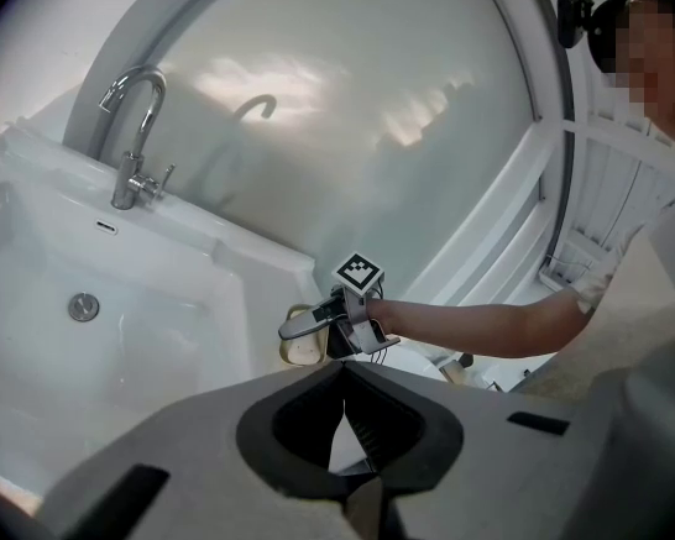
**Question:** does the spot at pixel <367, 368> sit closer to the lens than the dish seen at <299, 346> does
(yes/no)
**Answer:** yes

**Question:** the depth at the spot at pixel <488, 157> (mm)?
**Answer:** 799 mm

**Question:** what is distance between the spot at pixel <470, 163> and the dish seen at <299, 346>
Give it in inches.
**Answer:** 44.7 in

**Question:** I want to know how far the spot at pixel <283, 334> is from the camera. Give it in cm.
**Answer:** 27.0 cm

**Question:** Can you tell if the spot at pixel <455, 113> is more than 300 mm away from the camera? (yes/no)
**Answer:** yes

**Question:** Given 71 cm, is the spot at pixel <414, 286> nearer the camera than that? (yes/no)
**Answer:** no

